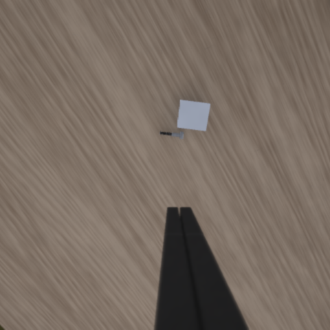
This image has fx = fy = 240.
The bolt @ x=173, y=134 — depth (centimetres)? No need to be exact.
37 cm

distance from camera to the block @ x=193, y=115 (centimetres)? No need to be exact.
33 cm

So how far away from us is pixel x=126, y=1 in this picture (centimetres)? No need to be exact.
33 cm

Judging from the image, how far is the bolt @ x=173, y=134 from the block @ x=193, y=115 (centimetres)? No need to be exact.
5 cm

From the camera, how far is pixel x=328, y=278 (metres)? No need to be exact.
0.44 m

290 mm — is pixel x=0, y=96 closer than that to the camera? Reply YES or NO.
NO

